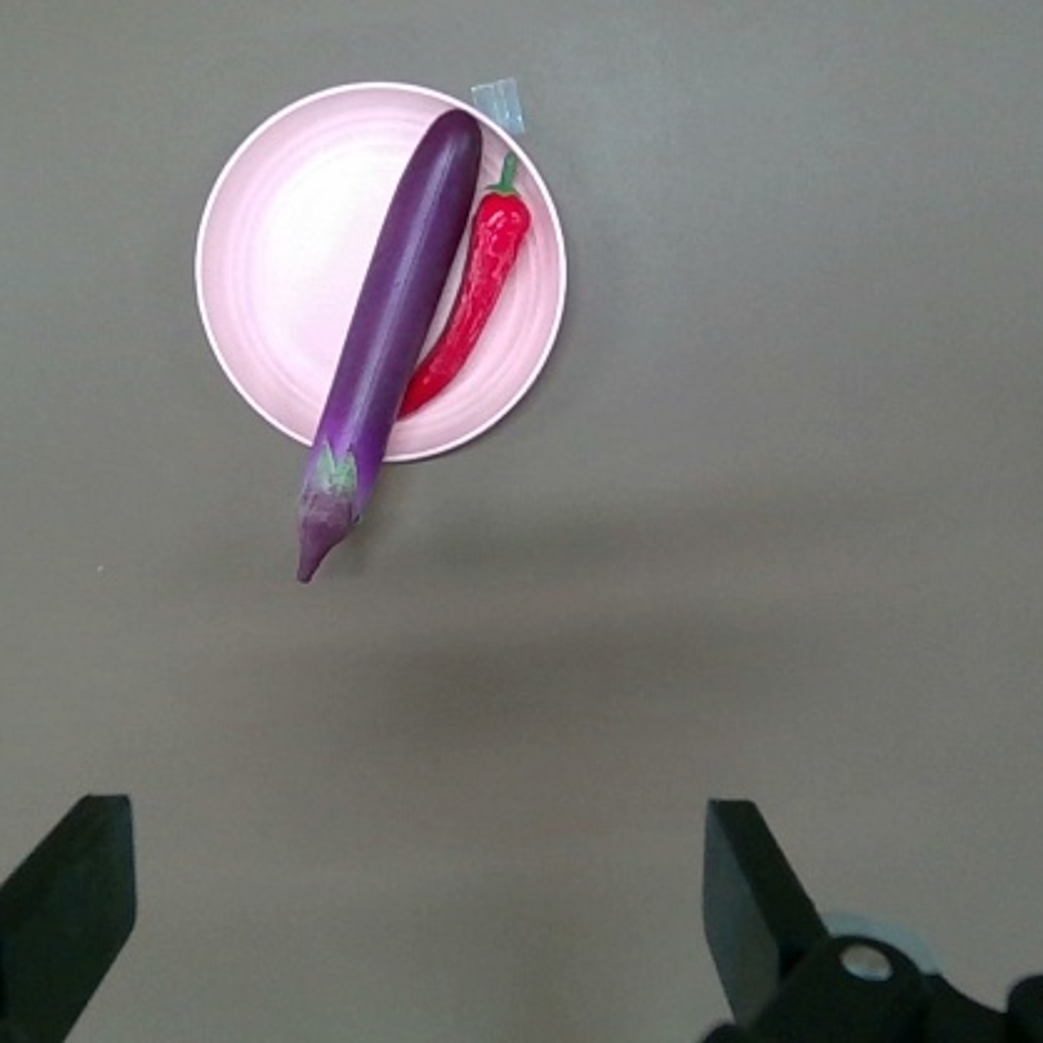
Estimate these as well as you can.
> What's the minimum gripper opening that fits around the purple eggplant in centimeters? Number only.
3.7
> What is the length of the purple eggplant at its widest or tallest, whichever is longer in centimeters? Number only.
25.6
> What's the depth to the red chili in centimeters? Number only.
51.2
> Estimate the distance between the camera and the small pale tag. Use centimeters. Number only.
51.2
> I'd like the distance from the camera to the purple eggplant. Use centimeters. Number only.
49.6
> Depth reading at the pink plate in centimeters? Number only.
52.6
